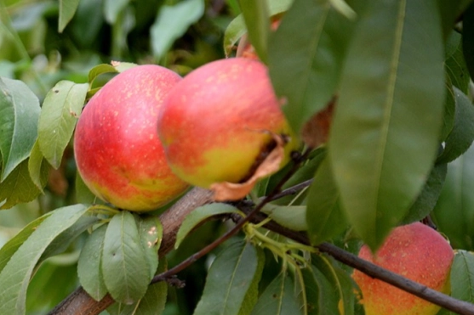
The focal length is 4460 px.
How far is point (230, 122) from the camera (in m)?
1.874
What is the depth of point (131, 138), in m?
1.928
